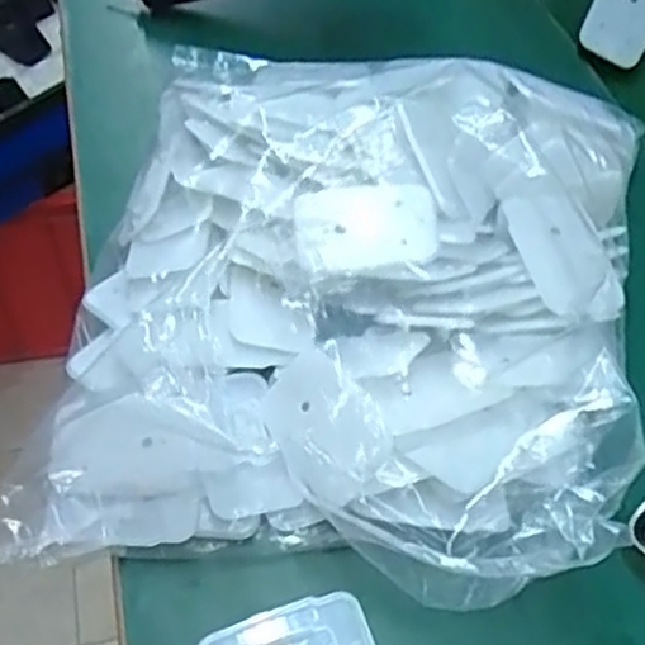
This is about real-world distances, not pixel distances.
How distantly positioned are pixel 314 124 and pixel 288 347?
0.418ft

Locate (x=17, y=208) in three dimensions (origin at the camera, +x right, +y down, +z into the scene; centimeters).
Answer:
(-35.9, -13.4, 98.1)

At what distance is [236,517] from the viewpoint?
37.0 centimetres

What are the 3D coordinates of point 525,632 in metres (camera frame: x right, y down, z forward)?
(0.081, 0.125, 0.360)

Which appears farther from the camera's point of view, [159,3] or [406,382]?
[159,3]

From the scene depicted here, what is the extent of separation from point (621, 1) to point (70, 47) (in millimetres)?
380

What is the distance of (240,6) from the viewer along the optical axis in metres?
0.606

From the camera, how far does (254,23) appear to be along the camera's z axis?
2.016ft

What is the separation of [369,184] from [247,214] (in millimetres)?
61

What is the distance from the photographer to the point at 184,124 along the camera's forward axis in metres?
0.467

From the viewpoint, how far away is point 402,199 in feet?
1.361

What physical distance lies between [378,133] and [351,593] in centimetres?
21.9

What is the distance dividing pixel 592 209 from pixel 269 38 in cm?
29.2

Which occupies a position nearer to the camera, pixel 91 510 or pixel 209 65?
pixel 91 510

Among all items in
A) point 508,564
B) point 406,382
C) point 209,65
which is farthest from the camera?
point 209,65

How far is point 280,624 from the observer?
0.355 metres

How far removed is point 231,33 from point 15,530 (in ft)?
1.330

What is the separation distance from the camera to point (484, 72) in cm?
49.7

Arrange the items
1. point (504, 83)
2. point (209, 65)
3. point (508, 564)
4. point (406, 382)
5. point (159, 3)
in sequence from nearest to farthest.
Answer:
1. point (508, 564)
2. point (406, 382)
3. point (504, 83)
4. point (209, 65)
5. point (159, 3)

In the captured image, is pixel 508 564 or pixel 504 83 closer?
pixel 508 564

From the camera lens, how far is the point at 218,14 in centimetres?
61.1

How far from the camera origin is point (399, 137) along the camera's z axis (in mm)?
425

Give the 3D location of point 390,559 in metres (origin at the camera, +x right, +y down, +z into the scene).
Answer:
(0.027, 0.095, 0.352)
